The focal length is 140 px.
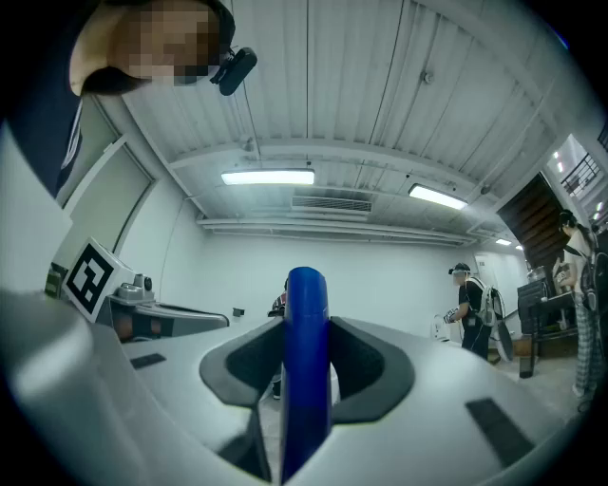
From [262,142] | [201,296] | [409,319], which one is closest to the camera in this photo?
[262,142]

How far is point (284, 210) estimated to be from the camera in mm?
2615

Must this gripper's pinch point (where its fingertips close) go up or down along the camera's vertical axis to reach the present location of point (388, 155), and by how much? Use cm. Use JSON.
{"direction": "up", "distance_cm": 110.7}

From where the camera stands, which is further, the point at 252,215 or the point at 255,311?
the point at 252,215

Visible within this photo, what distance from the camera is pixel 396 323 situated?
214.3cm

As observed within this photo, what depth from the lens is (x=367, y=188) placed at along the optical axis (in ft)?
6.827

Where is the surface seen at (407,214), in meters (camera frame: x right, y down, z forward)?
(2.025, -0.642, 2.493)

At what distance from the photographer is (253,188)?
2.239 meters

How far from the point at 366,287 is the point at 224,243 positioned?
3.004m

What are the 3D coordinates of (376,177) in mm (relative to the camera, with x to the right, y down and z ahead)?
(1049, -1011, 1886)

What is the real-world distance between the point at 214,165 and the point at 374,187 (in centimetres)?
250.4

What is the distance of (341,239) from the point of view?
279.4cm

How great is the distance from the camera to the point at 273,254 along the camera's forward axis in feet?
9.059

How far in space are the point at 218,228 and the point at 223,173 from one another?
132.6cm

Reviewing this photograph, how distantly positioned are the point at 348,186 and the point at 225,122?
6.198 feet

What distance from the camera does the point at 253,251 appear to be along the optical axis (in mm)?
2796

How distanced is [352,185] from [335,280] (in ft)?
5.397

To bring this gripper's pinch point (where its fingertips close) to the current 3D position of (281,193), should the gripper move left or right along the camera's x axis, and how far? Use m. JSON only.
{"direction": "left", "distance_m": 0.402}

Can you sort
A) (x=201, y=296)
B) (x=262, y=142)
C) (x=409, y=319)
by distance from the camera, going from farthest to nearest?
(x=201, y=296) → (x=409, y=319) → (x=262, y=142)

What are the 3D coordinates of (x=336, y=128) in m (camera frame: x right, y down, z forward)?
(0.349, -1.332, 1.340)

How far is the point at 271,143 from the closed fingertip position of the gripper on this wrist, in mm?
1858

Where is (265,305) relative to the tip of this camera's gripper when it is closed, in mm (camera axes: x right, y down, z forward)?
(-706, 994, 2275)

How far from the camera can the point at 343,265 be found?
8.695ft

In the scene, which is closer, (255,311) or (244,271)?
(255,311)

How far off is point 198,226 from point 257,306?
2095 millimetres

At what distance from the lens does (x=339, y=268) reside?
2.629m

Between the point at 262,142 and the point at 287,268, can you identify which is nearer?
the point at 262,142
